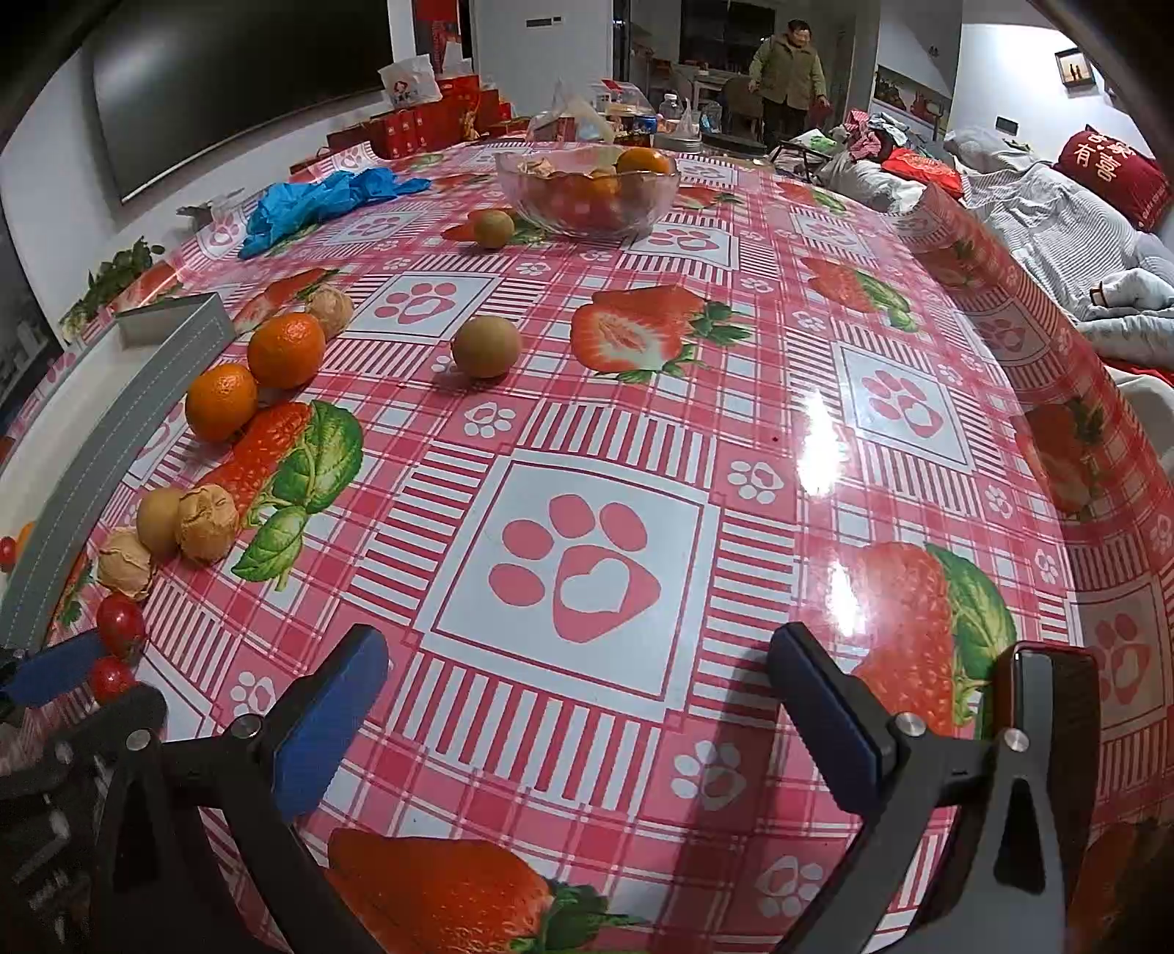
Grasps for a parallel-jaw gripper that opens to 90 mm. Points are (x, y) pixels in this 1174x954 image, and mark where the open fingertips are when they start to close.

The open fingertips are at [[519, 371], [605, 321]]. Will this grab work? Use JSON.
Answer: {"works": false, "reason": "finger_hits_object"}

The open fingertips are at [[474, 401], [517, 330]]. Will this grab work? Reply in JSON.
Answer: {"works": true}

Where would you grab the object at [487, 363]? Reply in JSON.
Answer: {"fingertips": [[437, 390], [537, 336]]}

